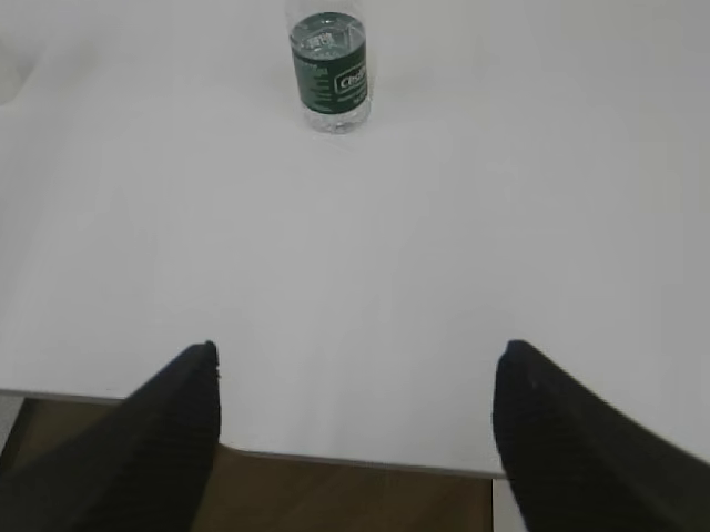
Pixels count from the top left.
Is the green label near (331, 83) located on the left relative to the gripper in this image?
Yes.
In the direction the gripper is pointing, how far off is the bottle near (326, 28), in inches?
14.0 in.
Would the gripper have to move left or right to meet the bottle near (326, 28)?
Left.
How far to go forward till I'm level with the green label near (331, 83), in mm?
368 mm.
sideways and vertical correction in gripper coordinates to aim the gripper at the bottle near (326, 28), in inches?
0.5 in to the left and 2.0 in up.
